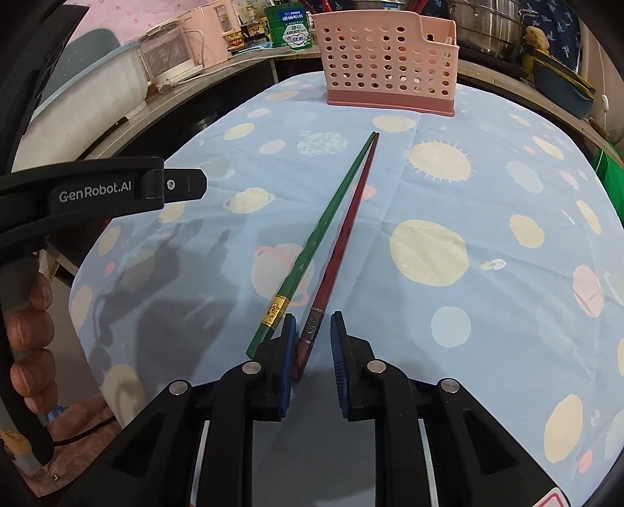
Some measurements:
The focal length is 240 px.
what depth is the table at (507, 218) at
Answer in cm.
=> 14.1 centimeters, roughly.
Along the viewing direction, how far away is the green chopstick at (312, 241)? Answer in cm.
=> I'd estimate 15.9 centimeters.
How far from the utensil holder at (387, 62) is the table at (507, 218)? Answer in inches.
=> Close to 9.3 inches.
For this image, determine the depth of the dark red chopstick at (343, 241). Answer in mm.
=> That's 155 millimeters.
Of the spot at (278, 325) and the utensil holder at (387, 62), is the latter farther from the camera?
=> Yes
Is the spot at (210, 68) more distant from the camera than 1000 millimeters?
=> No
